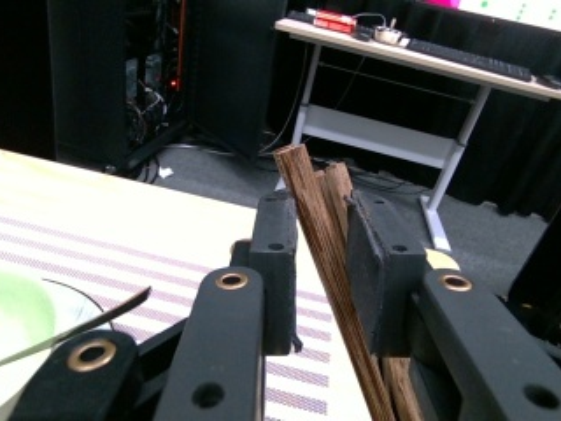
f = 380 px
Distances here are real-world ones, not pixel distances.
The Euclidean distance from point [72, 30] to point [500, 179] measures 206 cm.
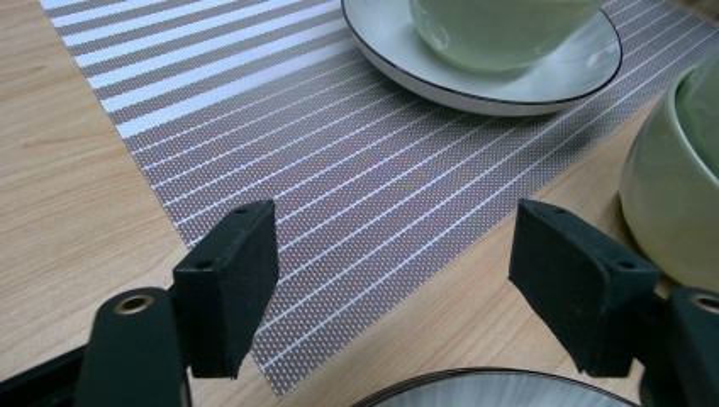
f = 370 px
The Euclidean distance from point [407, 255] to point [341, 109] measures 10 cm.
